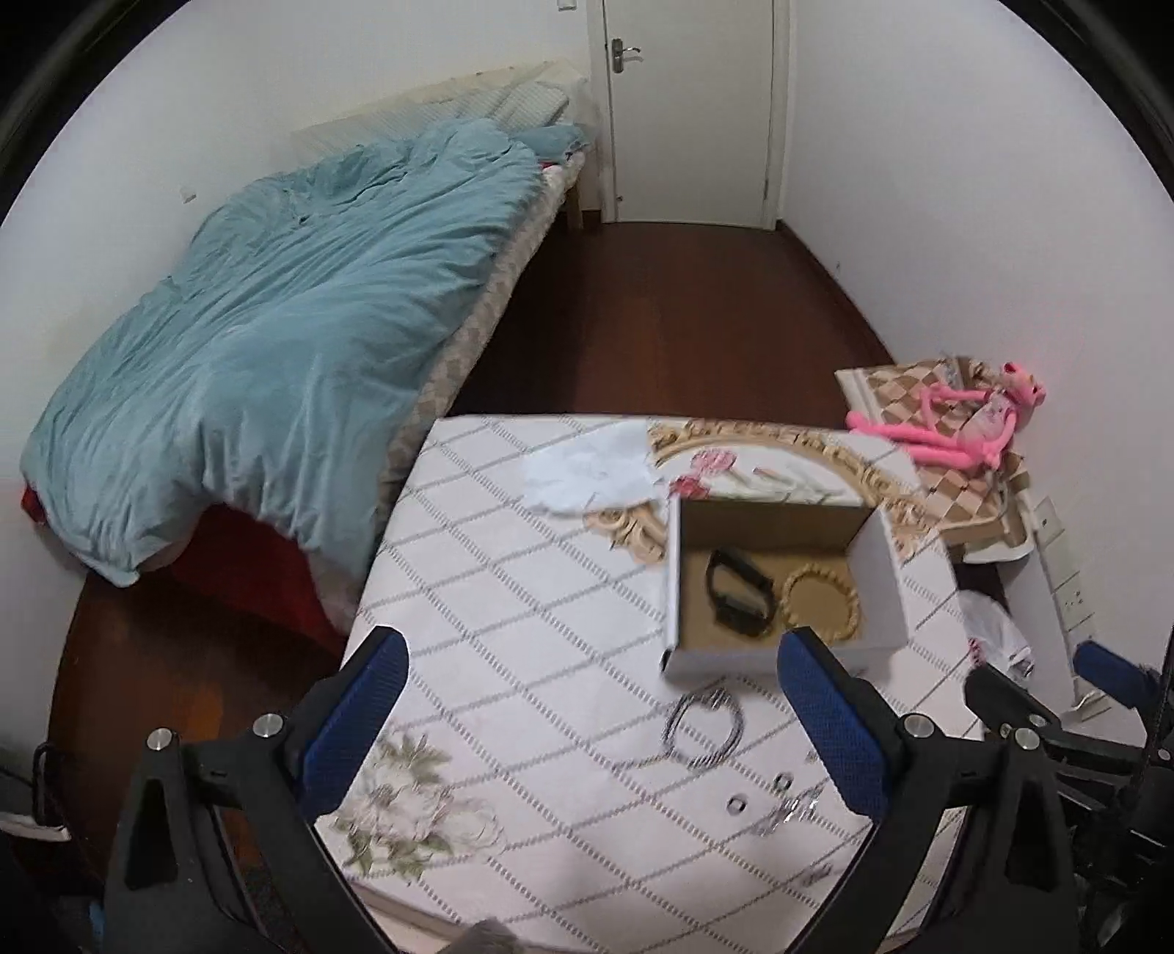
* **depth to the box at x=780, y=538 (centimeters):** 35.3
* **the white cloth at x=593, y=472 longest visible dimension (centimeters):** 12.2
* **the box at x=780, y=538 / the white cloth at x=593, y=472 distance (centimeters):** 18.1
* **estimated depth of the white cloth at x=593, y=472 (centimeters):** 42.4
